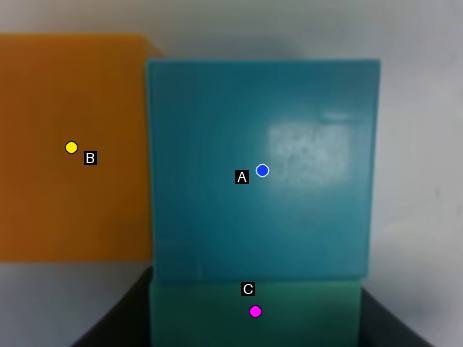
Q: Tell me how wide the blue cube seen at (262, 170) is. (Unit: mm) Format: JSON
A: {"result_mm": 41}
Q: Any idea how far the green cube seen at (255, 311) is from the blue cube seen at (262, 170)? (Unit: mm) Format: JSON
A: {"result_mm": 28}
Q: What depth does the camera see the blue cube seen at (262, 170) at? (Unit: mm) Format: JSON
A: {"result_mm": 82}
